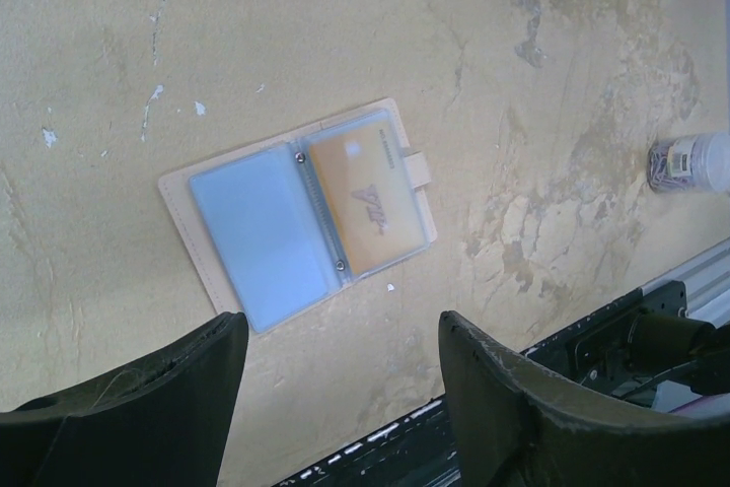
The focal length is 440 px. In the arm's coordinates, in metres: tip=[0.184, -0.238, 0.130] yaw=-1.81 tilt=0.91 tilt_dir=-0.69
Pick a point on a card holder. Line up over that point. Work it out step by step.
Card holder: at (299, 212)
Going straight down, the gripper lands at: (254, 286)
Offset right in the image: about 0.026 m
Offset up in the image: about 0.041 m
Image right, in the arm's axes = (cos(yaw), sin(yaw)) = (cos(-1.81), sin(-1.81)) = (-0.237, -0.972)
Image up, in the arm's axes = (-sin(yaw), cos(yaw)) = (0.972, -0.237)
Move = offset right * image right + offset up * image up = 0.026 * (-0.237, -0.972) + 0.041 * (0.972, -0.237) = (0.034, -0.035) m
Target = tip + move = (0.184, -0.238) + (0.034, -0.035) = (0.218, -0.273) m
Distance to move = sqrt(0.034^2 + (-0.035)^2) = 0.049 m
Lined up to begin with (within 0.02 m)? 0.049 >= 0.02, so no
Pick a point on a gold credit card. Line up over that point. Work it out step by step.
Gold credit card: at (356, 157)
Going straight down, the gripper lands at: (254, 286)
Offset right in the image: about 0.061 m
Offset up in the image: about 0.076 m
Image right, in the arm's axes = (cos(yaw), sin(yaw)) = (cos(-1.81), sin(-1.81)) = (-0.237, -0.972)
Image up, in the arm's axes = (-sin(yaw), cos(yaw)) = (0.972, -0.237)
Move = offset right * image right + offset up * image up = 0.061 * (-0.237, -0.972) + 0.076 * (0.972, -0.237) = (0.059, -0.077) m
Target = tip + move = (0.184, -0.238) + (0.059, -0.077) = (0.243, -0.315) m
Distance to move = sqrt(0.059^2 + (-0.077)^2) = 0.097 m
Lined up to begin with (within 0.02 m)? 0.097 >= 0.02, so no
